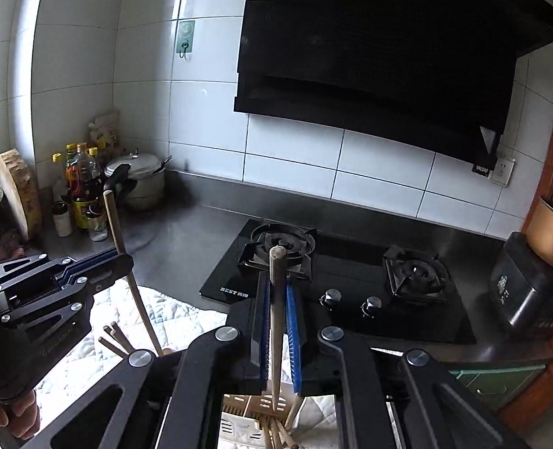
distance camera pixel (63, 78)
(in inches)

27.0 in

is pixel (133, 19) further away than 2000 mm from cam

No

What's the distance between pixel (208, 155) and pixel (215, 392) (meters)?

1.030 m

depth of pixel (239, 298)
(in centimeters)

66.1 cm

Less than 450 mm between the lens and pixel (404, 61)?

No

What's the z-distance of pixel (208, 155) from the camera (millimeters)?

1015 mm

